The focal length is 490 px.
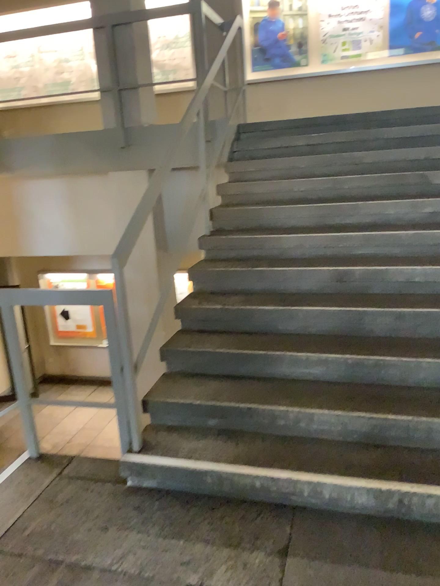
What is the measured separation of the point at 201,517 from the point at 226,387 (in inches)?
26.0

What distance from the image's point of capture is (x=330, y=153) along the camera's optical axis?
3.87 m

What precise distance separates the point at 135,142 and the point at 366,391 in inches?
121

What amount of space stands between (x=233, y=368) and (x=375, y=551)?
110 cm

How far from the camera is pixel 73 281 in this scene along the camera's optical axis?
7.79 ft

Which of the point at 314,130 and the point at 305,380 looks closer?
the point at 305,380

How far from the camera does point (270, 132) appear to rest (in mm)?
4281

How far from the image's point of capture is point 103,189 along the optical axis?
4.74 m

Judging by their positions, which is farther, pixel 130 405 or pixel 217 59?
pixel 217 59

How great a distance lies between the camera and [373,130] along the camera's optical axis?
156 inches

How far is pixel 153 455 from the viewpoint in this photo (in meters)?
2.29

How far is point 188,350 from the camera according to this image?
2754mm

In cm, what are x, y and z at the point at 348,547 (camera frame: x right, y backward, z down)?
(50, -187, 100)

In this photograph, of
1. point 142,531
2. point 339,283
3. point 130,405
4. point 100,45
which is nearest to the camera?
point 142,531

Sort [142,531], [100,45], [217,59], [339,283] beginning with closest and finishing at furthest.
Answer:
[142,531] → [339,283] → [100,45] → [217,59]

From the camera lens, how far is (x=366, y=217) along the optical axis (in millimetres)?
3367

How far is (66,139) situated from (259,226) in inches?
85.9

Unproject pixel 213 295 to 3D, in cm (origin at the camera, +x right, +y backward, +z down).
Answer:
(-4, -308, 6)

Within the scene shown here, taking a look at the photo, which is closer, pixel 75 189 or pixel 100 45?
pixel 100 45

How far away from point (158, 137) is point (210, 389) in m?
2.64

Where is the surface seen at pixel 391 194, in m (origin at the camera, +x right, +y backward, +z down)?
(1.22, -3.44, -0.65)

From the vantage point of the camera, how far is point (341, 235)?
3273 millimetres

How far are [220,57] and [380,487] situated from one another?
3879 mm
